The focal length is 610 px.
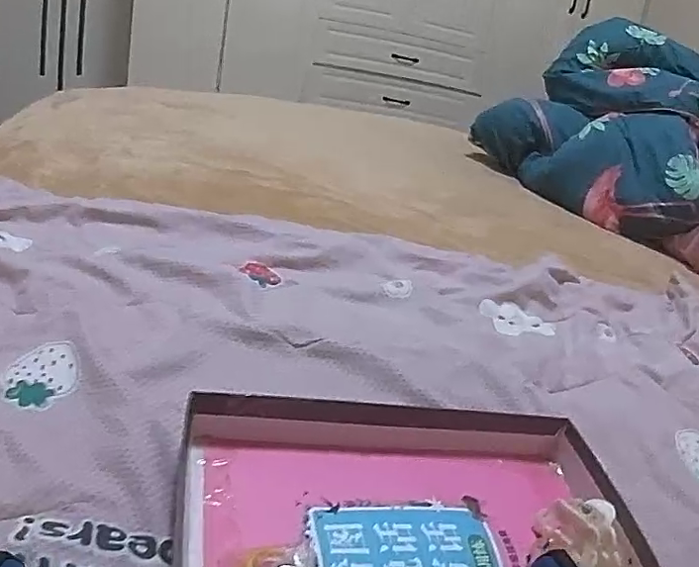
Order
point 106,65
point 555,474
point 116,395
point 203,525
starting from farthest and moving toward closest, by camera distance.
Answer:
point 106,65, point 555,474, point 116,395, point 203,525

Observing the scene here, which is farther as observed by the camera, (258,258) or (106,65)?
(106,65)

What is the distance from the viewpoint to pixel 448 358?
0.552 meters

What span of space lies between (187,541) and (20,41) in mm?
3317

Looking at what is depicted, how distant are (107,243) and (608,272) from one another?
2.556ft

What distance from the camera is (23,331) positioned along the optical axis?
0.450 metres

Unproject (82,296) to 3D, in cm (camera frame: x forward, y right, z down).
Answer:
(51.4, -23.9, 0.6)

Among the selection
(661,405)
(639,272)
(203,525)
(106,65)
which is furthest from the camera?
(106,65)

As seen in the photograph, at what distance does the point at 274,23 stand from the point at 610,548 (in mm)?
2572

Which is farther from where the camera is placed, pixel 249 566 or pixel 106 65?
pixel 106 65

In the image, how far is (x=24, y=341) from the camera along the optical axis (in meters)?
0.438

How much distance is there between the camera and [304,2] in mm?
2477

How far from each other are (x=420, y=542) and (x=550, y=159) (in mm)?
1126

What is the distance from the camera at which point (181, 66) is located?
2.505 m

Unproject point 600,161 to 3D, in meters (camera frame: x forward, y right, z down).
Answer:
(1.258, 0.555, -0.284)

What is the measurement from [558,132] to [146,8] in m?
1.856

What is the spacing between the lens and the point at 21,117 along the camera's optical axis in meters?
1.153

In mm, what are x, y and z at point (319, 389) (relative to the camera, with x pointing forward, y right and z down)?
(476, -24, 83)

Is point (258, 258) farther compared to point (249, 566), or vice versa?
point (258, 258)

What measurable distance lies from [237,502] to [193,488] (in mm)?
30

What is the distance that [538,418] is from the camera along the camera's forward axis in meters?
0.467

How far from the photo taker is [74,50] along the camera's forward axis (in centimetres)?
288.1

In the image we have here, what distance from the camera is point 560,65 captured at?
146.6 centimetres
